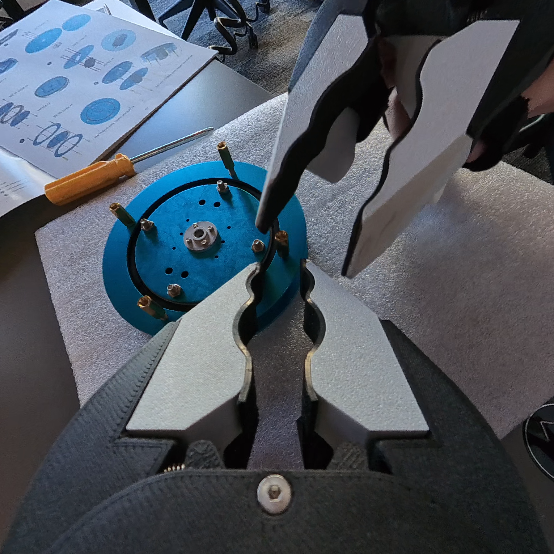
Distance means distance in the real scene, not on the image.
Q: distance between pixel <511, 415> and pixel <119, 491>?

6.1 in.

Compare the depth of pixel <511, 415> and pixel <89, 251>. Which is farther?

Pixel <89, 251>.

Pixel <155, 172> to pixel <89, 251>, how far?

3.2 in.

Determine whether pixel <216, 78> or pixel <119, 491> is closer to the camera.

Pixel <119, 491>.

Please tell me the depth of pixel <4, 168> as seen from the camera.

10.5 in.

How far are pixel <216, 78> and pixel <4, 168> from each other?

8.2 in.

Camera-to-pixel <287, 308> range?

6.6 in.

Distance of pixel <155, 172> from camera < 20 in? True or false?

True.

